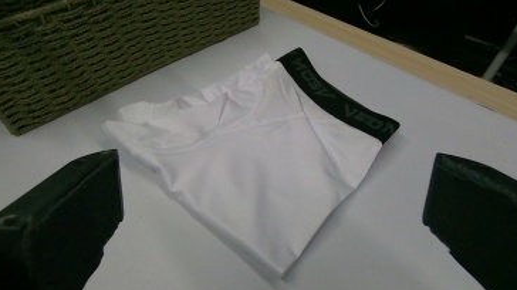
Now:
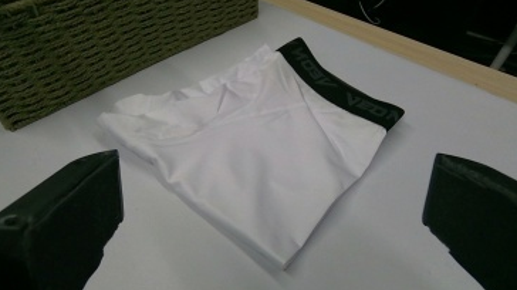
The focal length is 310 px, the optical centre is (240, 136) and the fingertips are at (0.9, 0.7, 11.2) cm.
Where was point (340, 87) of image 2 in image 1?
[338, 98]
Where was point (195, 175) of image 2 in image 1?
[197, 184]
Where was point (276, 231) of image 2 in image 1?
[274, 241]
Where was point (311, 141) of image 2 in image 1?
[309, 152]
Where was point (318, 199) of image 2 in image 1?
[316, 210]
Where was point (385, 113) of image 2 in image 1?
[381, 125]
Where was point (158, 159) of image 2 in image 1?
[161, 168]
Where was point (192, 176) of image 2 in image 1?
[194, 186]
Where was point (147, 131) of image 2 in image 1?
[150, 139]
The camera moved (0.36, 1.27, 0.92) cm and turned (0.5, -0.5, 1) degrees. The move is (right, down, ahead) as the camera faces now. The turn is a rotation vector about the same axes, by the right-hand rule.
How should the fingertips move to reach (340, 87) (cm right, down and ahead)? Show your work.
Match in image 1: (338, 98)
Lens distortion: small
Without the rotation = (338, 98) rotated by (-0.5, 0.5, -1) degrees = (340, 99)
Disparity in y = 99 − 87 = 12 px
Pixels from centre = 99 − 136 = -37 px
Depth = (focal length × move down − pixels from centre × move ahead) ÷ disparity = (310 × 1.27 − (-37) × 0.92) ÷ 12 = (393.7 − (-34.04)) ÷ 12 = 427.74 ÷ 12 = 35.6 cm
Right of the camera = (x − centre x) × depth ÷ focal length = (340 − 240) × 35.6 ÷ 310 = 11.5 cm
Down from the camera = (y − centre y) × depth ÷ focal length = (87 − 136) × 35.6 ÷ 310 = -5.6 cm
Offset = (right, down, depth) − fingertips = (11.5, -5.6, 35.6) − (0.9, 0.7, 11.2) = (10.6, -6.3, 24.4) cm
Between the fingers? no
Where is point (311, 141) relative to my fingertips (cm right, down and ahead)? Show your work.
Match in image 1: (309, 152)
Lens distortion: small
Without the rotation = (309, 152) rotated by (-0.5, 0.5, -1) degrees = (312, 154)
Disparity in y = 154 − 141 = 13 px
Pixels from centre = 154 − 136 = 18 px
Depth = (focal length × move down − pixels from centre × move ahead) ÷ disparity = (310 × 1.27 − 18 × 0.92) ÷ 13 = (393.7 − 16.56) ÷ 13 = 377.14 ÷ 13 = 29.0 cm
Right of the camera = (x − centre x) × depth ÷ focal length = (311 − 240) × 29.0 ÷ 310 = 6.6 cm
Down from the camera = (y − centre y) × depth ÷ focal length = (141 − 136) × 29.0 ÷ 310 = 0.5 cm
Offset = (right, down, depth) − fingertips = (6.6, 0.5, 29.0) − (0.9, 0.7, 11.2) = (5.7, -0.2, 17.8) cm
Between the fingers? no
